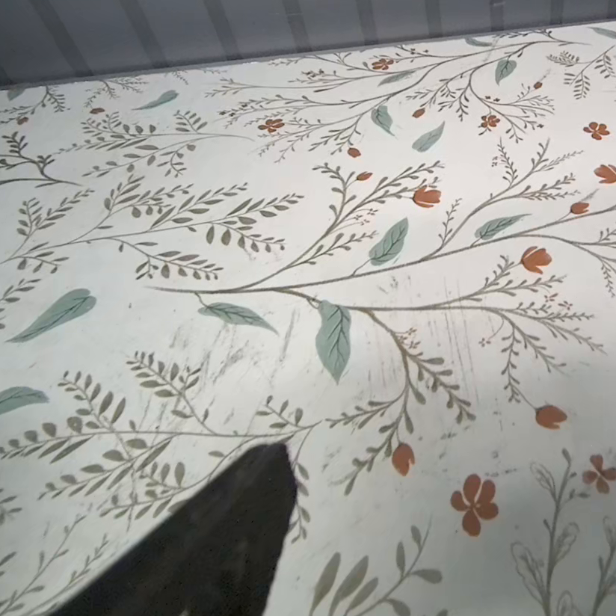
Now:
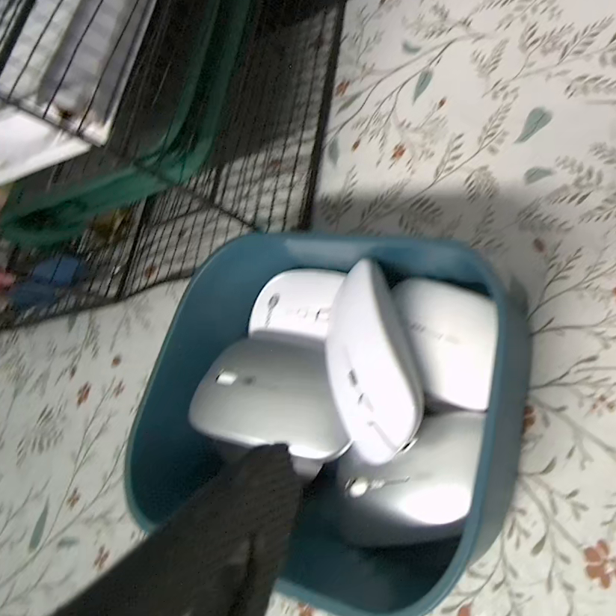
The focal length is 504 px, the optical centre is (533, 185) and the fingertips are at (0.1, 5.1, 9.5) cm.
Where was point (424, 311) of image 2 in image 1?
out of view
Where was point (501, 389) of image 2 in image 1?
out of view
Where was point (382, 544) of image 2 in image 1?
out of view
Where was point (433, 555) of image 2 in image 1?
out of view
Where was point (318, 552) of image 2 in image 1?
out of view
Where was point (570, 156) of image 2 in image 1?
[86, 372]
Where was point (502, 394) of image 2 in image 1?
out of view
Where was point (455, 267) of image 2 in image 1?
out of view
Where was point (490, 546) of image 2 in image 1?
out of view
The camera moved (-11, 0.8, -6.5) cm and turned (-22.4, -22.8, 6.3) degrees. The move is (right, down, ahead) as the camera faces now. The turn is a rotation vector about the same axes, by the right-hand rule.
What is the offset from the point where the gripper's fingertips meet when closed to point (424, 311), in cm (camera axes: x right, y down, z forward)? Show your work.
In image 1: out of view, so can't triangulate
Depth ~ 31.2 cm
Right of the camera ~ -6.8 cm
Down from the camera ~ 7.2 cm
From the fingertips = (right, down, depth) - fingertips = (-6.8, 7.2, 31.2) - (0.1, 5.1, 9.5) = (-6.9, 2.1, 21.7) cm
Between the fingers? no
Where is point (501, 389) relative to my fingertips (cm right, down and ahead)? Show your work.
In image 1: out of view, so can't triangulate
Depth ~ 23.8 cm
Right of the camera ~ -1.5 cm
Down from the camera ~ 9.0 cm
From the fingertips = (right, down, depth) - fingertips = (-1.5, 9.0, 23.8) - (0.1, 5.1, 9.5) = (-1.6, 3.9, 14.3) cm
Between the fingers? no
